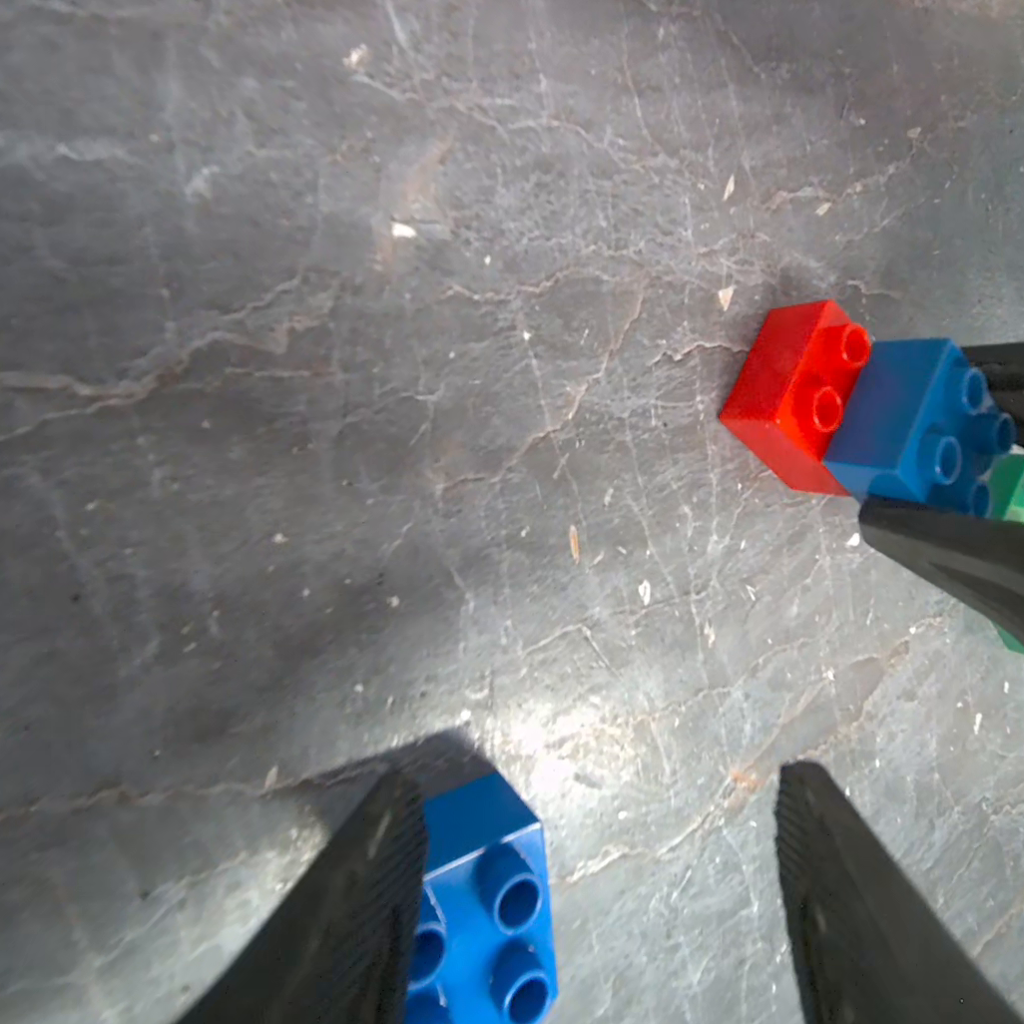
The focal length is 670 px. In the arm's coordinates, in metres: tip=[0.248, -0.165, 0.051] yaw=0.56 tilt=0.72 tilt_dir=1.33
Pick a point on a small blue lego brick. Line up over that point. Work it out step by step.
Small blue lego brick: at (484, 989)
Where the gripper would land: (480, 712)
Offset right in the image ≈ -0.008 m
Offset up in the image ≈ -0.035 m
Image right, in the arm's axes = (cos(yaw), sin(yaw)) = (cos(0.56), sin(0.56)) = (0.847, 0.531)
Image up, in the arm's axes = (-sin(yaw), cos(yaw)) = (-0.531, 0.847)
Move = offset right × image right + offset up × image up = -0.008 × (0.847, 0.531) + (-0.035) × (-0.531, 0.847) = (0.012, -0.034) m
New position = tip + move = (0.248, -0.165) + (0.012, -0.034) = (0.260, -0.199) m
Distance to move = √(0.012² + (-0.034)²) = 0.036 m
Lined up to begin with (within 0.02 m)? 0.036 ≥ 0.02, so no
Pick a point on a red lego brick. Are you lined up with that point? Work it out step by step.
Red lego brick: at (803, 365)
Where the gripper would land: (480, 712)
Offset right in the image ≈ 0.068 m
Offset up in the image ≈ 0.065 m
Image right, in the arm's axes = (cos(yaw), sin(yaw)) = (cos(0.56), sin(0.56)) = (0.847, 0.531)
Image up, in the arm's axes = (-sin(yaw), cos(yaw)) = (-0.531, 0.847)
Move = offset right × image right + offset up × image up = 0.068 × (0.847, 0.531) + 0.065 × (-0.531, 0.847) = (0.023, 0.091) m
New position = tip + move = (0.248, -0.165) + (0.023, 0.091) = (0.271, -0.074) m
Distance to move = √(0.023² + 0.091²) = 0.094 m
Lined up (within 0.02 m)? 0.094 ≥ 0.02, so no
